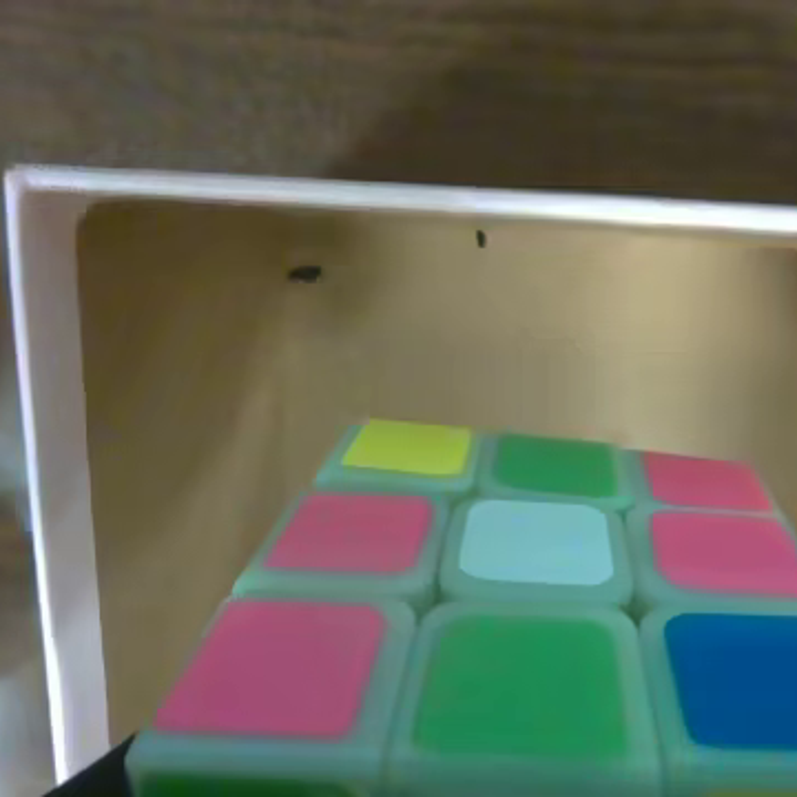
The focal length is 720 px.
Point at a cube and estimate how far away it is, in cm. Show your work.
Location: (523, 709)
Edge pixels: (404, 699), (647, 699)
Span in pixels = 647 - 404 = 243 px
Physical span: about 2.1 cm
Depth = focal length * physical span / span in pixels = 720 * 2.1 / 243 = 6.2 cm
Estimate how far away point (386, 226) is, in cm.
19.2
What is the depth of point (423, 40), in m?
0.182
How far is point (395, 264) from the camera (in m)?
0.194
